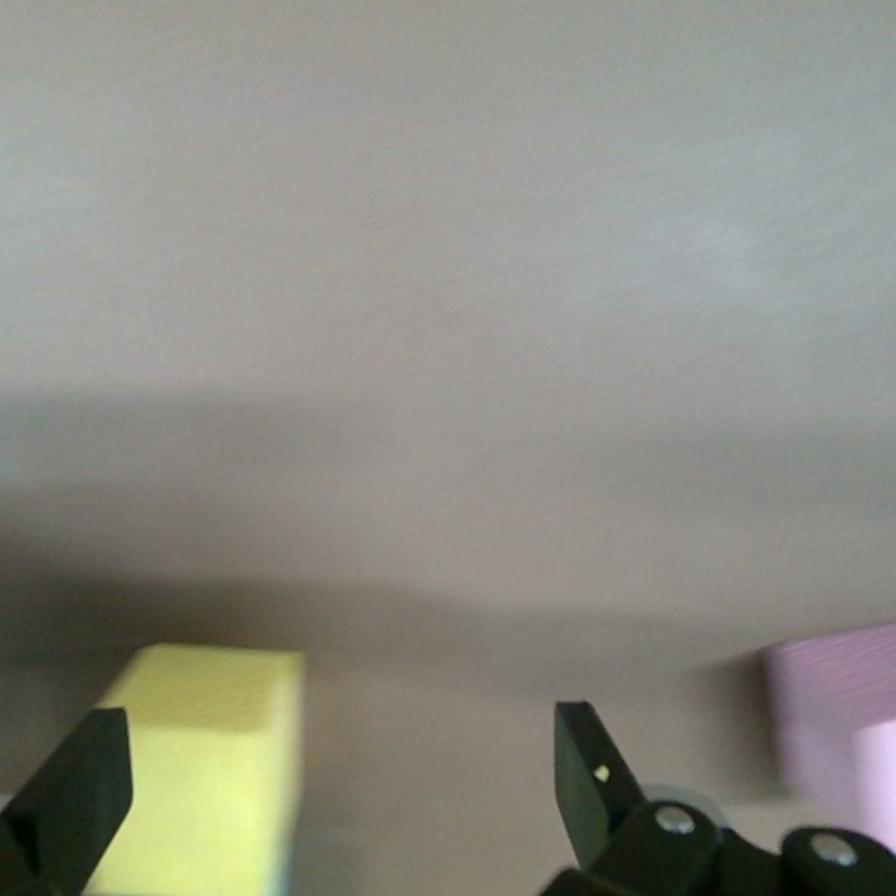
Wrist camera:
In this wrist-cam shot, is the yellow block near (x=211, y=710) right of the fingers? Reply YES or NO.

NO

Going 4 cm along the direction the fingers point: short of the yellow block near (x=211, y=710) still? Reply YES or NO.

YES

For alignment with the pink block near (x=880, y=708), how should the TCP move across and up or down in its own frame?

Go 17.7 cm to the right and 3.7 cm down.

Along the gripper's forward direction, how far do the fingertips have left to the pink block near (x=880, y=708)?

7.3 cm in the pointing direction.

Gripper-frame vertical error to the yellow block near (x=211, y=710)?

It's 3.2 cm down in the gripper's frame.

